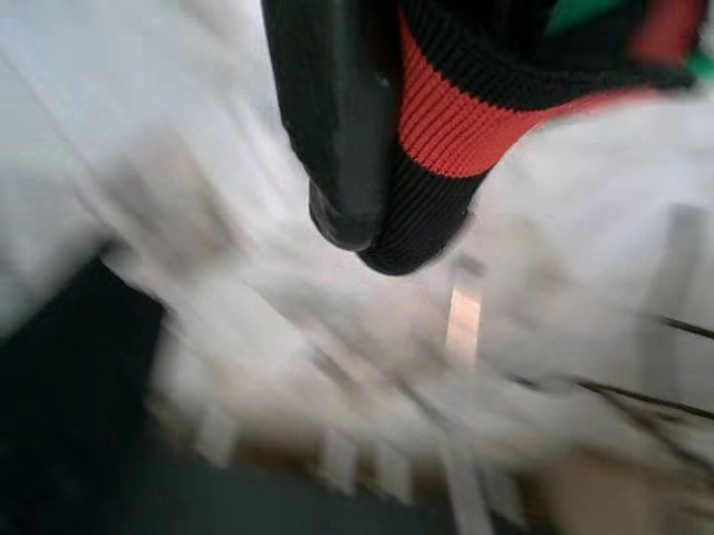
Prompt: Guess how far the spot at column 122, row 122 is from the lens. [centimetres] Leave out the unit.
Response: 83.7

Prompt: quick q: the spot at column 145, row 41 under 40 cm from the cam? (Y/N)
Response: N

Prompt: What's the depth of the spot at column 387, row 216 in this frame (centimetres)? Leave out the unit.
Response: 7.6

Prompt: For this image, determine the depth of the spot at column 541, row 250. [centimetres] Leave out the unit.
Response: 93.5

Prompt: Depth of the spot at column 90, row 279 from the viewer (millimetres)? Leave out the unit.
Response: 803

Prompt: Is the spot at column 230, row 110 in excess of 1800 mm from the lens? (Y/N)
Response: N

